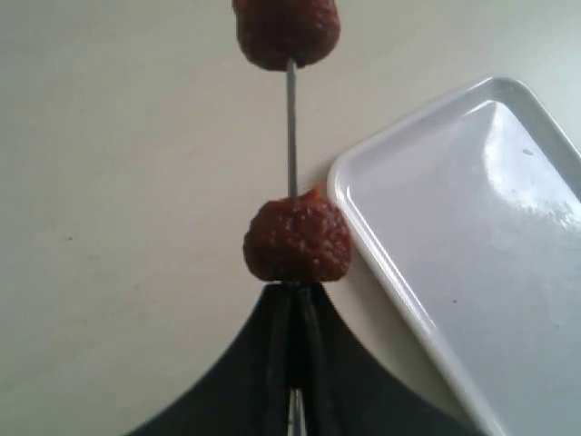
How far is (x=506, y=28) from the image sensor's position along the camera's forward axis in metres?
0.383

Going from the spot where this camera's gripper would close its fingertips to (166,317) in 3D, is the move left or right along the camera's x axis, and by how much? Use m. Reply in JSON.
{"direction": "left", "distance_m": 0.073}

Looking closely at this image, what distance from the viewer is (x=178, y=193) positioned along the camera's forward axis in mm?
284

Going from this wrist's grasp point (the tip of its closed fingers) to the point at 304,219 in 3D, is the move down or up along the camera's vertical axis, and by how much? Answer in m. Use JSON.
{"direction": "up", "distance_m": 0.027}

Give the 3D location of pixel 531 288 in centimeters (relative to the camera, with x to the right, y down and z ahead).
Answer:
(16.8, 6.3, 31.3)

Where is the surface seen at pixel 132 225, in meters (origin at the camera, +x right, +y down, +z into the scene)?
(-0.095, 0.017, 0.272)

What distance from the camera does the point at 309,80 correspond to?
0.328 metres

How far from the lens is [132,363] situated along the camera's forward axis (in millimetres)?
251

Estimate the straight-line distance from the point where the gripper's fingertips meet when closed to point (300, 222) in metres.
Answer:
0.029

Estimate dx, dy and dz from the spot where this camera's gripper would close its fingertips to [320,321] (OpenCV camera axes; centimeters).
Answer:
(0.5, -0.6, -2.6)

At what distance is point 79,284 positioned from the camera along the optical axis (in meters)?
0.257

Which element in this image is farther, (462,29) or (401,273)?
(462,29)

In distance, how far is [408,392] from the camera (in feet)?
0.228

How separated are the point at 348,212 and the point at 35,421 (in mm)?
210

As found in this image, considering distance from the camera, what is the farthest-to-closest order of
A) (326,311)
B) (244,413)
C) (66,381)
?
(66,381), (326,311), (244,413)

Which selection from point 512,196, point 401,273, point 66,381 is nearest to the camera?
point 66,381

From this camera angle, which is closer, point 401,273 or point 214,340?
point 214,340

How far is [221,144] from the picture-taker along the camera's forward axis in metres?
0.299

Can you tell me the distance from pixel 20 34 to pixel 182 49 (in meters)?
0.102

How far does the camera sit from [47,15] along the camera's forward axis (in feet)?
0.987

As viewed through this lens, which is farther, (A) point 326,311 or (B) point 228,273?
(B) point 228,273

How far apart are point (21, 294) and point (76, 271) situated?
0.030 m

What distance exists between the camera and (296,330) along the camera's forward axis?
0.340ft

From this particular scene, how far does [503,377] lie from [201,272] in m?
0.204

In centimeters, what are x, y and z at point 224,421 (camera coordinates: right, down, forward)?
(-0.9, 3.0, 6.1)

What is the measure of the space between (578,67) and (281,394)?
42.8cm

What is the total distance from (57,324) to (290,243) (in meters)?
0.201
